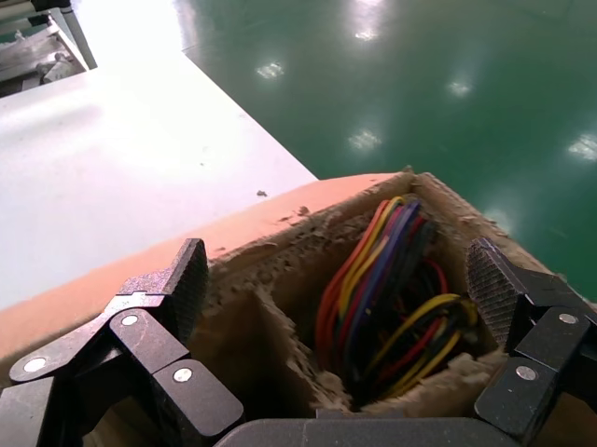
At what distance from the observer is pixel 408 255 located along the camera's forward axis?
0.655 ft

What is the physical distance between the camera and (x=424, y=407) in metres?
0.17

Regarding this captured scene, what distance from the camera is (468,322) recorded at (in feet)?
0.67

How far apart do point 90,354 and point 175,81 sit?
0.79 metres

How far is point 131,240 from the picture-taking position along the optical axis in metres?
0.55

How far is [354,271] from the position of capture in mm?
199

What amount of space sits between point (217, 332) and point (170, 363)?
0.12 metres

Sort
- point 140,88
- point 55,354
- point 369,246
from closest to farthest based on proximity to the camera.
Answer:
point 55,354 < point 369,246 < point 140,88

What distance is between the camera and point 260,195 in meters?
0.59

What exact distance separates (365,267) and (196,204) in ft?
1.42

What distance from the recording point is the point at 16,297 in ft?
1.63

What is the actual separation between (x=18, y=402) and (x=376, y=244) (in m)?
0.15

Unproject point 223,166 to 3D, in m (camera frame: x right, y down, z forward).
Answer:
(-0.116, -0.089, 0.636)

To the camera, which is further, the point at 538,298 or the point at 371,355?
the point at 371,355

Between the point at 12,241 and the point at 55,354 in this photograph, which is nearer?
the point at 55,354

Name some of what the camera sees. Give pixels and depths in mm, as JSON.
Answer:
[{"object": "white tabletop", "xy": [50, 169], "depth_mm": 647}]

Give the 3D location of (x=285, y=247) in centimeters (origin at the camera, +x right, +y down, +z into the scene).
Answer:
(-0.6, 1.2, 19.8)

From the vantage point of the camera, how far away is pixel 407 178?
8.90 inches
